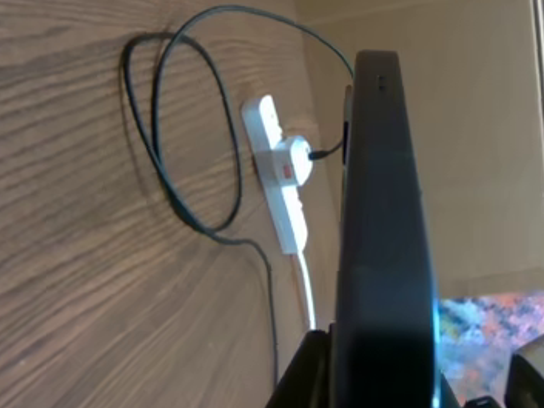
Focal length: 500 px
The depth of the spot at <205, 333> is 44 centimeters.
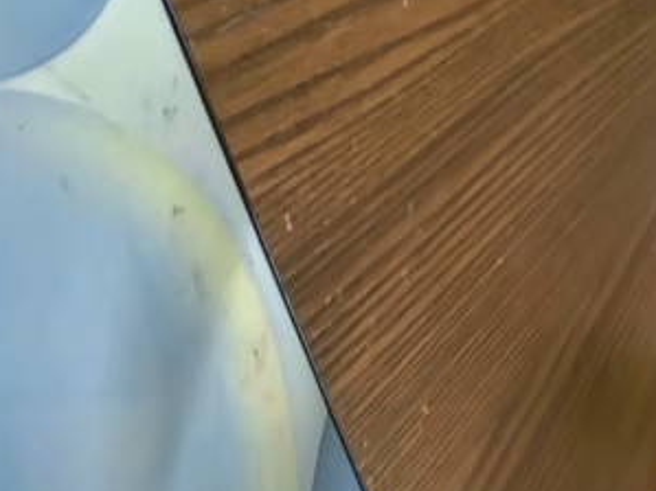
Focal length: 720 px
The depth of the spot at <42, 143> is 8 centimeters.
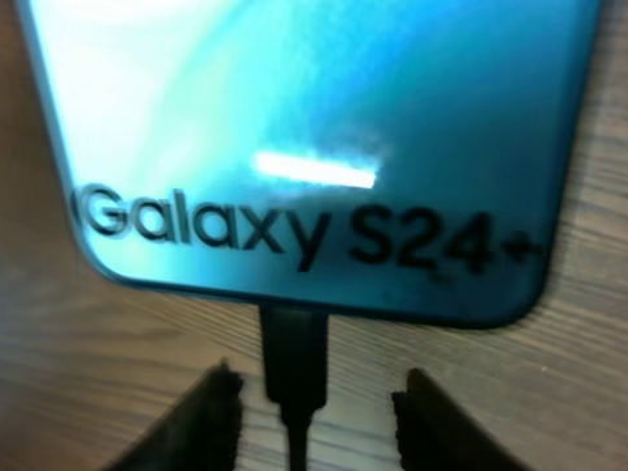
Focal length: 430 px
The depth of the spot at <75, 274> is 27 centimeters.
